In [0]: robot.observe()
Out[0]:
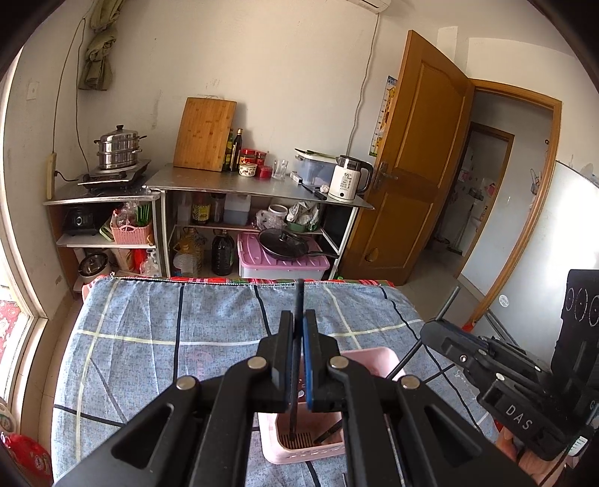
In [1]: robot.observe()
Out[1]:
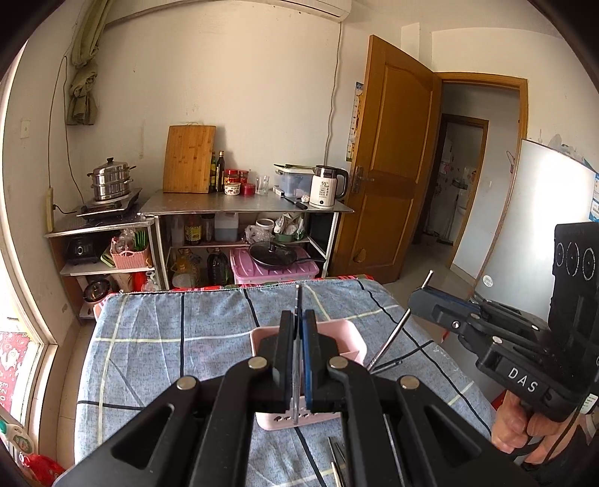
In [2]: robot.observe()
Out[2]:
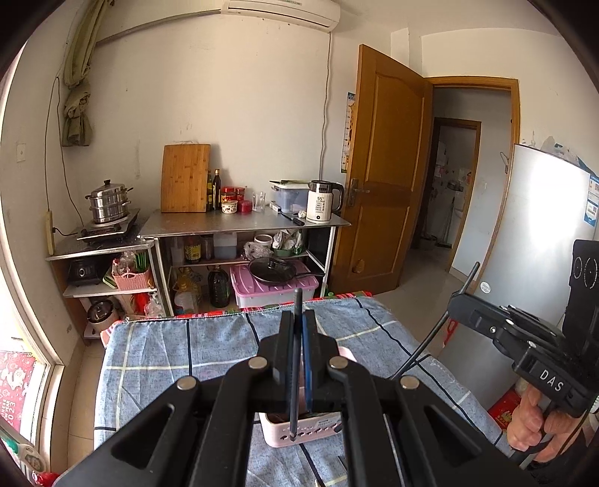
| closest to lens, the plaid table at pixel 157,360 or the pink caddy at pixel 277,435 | the pink caddy |
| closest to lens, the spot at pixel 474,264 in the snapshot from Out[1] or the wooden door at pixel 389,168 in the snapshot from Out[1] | the wooden door at pixel 389,168 in the snapshot from Out[1] |
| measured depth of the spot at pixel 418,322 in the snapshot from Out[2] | 166 centimetres |
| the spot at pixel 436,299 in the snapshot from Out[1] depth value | 13 centimetres |
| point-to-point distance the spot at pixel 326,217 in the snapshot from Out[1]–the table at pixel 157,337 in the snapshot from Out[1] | 131 centimetres |
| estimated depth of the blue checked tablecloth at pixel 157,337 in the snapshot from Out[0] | 32 centimetres |
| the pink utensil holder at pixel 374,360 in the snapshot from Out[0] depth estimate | 25 centimetres |
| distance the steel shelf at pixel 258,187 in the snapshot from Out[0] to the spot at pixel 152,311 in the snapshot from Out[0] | 87 centimetres |
